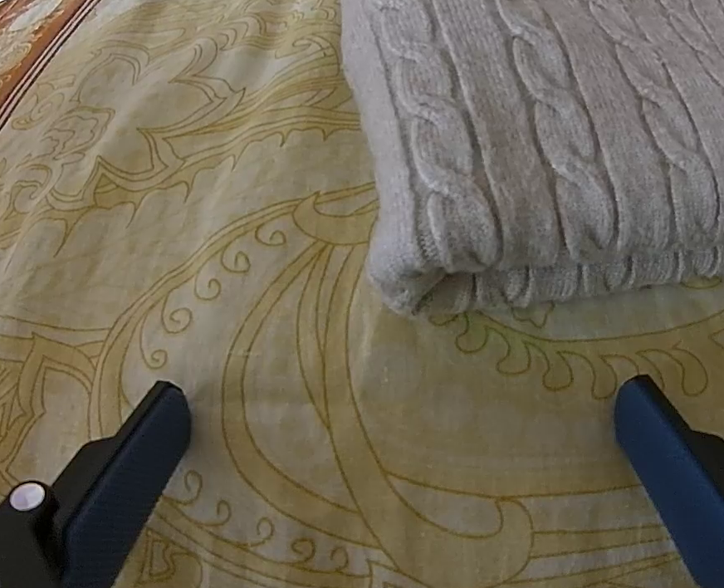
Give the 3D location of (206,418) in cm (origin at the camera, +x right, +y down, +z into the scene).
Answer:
(-3.8, 3.0, 11.7)

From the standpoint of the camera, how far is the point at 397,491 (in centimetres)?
10.6

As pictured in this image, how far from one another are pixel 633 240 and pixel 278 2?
195 mm

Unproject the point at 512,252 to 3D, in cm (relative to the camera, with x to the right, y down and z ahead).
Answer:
(3.0, -0.8, 9.9)

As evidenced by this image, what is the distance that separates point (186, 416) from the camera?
0.113 metres

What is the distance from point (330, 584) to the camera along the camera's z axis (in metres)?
0.097

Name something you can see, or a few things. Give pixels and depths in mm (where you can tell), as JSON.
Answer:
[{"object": "beige cable-knit sweater", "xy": [640, 86]}, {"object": "yellow patterned bedspread", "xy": [283, 286], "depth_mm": 133}]

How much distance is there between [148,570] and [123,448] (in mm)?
38

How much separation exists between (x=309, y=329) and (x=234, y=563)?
0.196 ft

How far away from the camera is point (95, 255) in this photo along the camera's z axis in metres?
0.143

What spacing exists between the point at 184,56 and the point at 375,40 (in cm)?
11.7

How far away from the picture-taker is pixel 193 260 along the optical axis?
0.139 m

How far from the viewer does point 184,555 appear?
3.97 inches

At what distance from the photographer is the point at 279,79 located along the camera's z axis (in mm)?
177

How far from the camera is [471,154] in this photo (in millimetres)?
99

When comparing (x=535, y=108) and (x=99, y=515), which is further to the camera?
(x=535, y=108)

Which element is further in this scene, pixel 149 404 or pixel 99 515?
pixel 149 404

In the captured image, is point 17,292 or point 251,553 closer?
point 251,553
